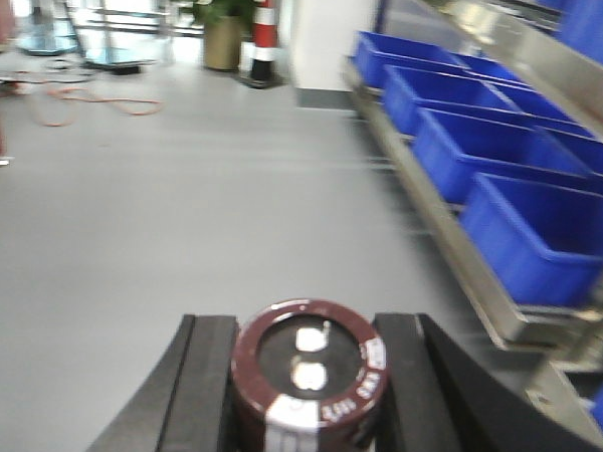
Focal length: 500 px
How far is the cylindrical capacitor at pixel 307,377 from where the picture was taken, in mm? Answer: 104 millimetres
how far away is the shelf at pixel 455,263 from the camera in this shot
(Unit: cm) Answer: 139.4 centimetres
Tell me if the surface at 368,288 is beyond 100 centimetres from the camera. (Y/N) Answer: Y
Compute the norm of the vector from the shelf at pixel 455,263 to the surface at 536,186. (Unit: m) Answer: 0.315 metres
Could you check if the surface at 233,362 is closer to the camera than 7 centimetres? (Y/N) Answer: N
